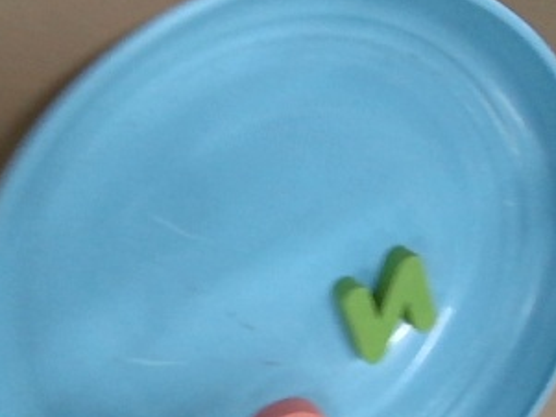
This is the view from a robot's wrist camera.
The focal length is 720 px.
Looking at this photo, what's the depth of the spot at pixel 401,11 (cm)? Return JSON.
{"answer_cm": 19.0}
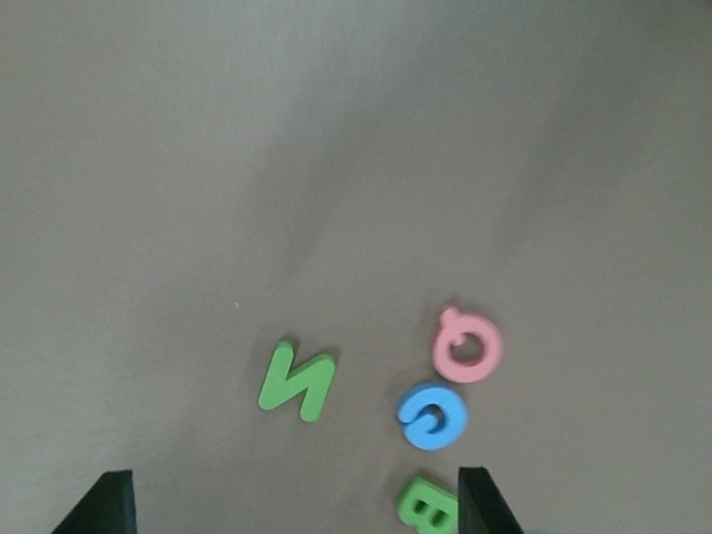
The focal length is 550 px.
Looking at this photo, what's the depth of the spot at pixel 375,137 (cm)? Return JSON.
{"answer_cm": 25.1}
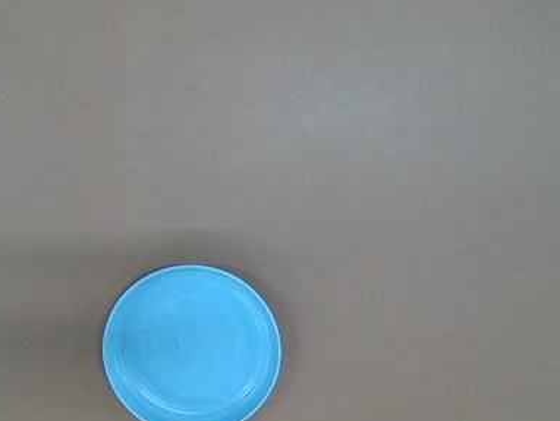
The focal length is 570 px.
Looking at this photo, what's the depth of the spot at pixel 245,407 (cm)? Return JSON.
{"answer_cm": 62.5}
